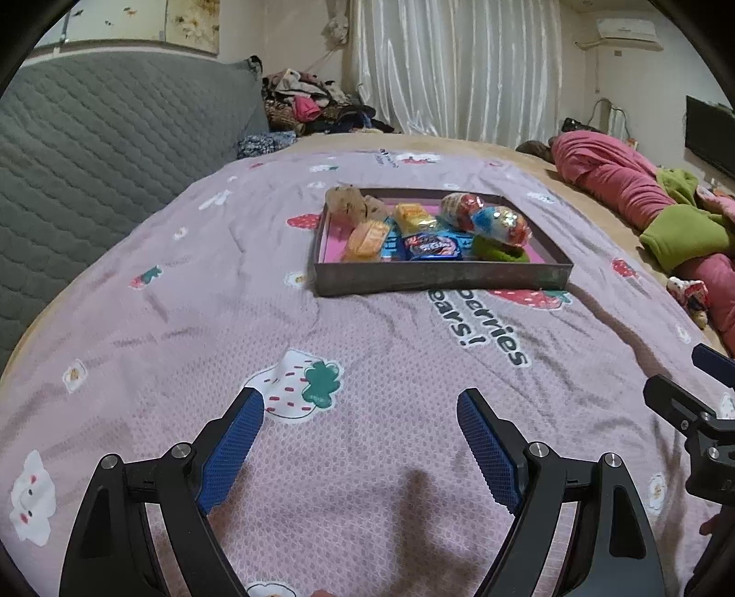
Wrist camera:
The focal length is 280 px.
pixel (x=430, y=311) depth (from camera):
0.259 m
pixel (x=424, y=452) range from camera:
0.150 m
pixel (x=149, y=331) camera distance:
0.222 m
viewer distance to pixel (x=191, y=453):
0.068 m
more distant: pixel (x=131, y=276) or pixel (x=507, y=343):
Pixel (x=131, y=276)
3D distance between pixel (x=131, y=276) and pixel (x=430, y=311):
0.382 m
lens-to-pixel (x=430, y=440) distance:
0.156 m
